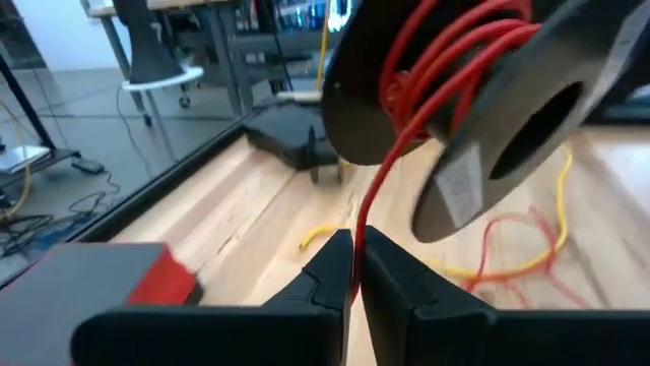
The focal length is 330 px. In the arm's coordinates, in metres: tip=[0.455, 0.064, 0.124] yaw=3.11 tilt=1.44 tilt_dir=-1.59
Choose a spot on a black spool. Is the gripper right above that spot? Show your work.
Black spool: at (528, 112)
Going straight down, the gripper lands at: (358, 243)
Offset right in the picture ≈ 0.036 m
Offset up in the picture ≈ -0.023 m (measured in the arm's xy plane; from this camera angle, the point appears above the landing spot)
Picture right, in the arm's axes = (cos(yaw), sin(yaw)) = (cos(3.11), sin(3.11)) = (-1.000, 0.032)
Picture up, in the arm's axes = (-sin(yaw), cos(yaw)) = (-0.032, -1.000)
Move = offset right · picture right + offset up · picture up = 0.036 · (-1.000, 0.032) + (-0.023) · (-0.032, -1.000) = (-0.035, 0.024) m
Goal = tip + move = (0.455, 0.064) + (-0.035, 0.024) = (0.420, 0.088) m
Distance to move = √((-0.035)² + 0.024²) = 0.042 m
Lined up (within 0.02 m)? 0.042 ≥ 0.02, so no
